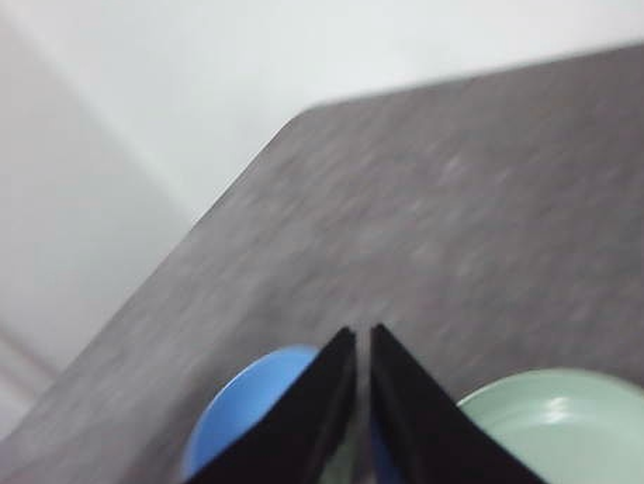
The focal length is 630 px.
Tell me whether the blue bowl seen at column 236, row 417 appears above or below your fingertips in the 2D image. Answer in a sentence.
The blue bowl seen at column 236, row 417 appears below the fingertips in the 2D image.
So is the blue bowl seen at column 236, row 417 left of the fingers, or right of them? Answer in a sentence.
In the photo, the blue bowl seen at column 236, row 417 is found to the left of the gripper.
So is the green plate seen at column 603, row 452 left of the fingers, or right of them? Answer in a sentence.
In the photo, the green plate seen at column 603, row 452 is found to the right of the gripper.
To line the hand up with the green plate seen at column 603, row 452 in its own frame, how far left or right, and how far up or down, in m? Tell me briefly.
Move the gripper 0.146 m right and 0.211 m down.
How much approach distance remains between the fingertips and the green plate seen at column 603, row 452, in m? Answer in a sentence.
The approach-axis offset between the TCP and the green plate seen at column 603, row 452 is 0.197 m.
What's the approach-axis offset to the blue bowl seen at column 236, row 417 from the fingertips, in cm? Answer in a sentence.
The forward offset of the blue bowl seen at column 236, row 417 from the gripper's fingertips along the gripper's axis is 32.2 cm.
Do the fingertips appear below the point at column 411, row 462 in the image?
No.
